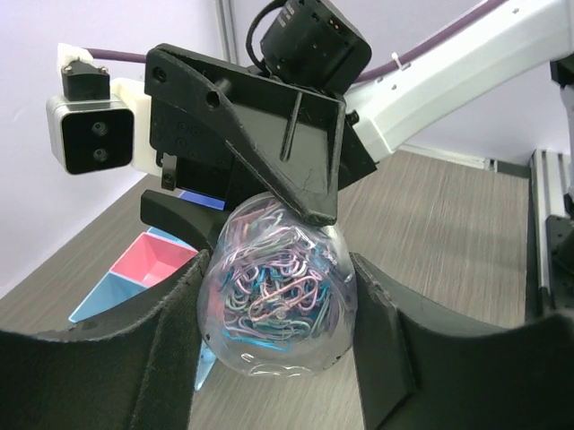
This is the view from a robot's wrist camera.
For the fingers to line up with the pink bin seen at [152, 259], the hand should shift 203 mm left.
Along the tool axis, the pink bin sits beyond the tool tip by 216 mm.
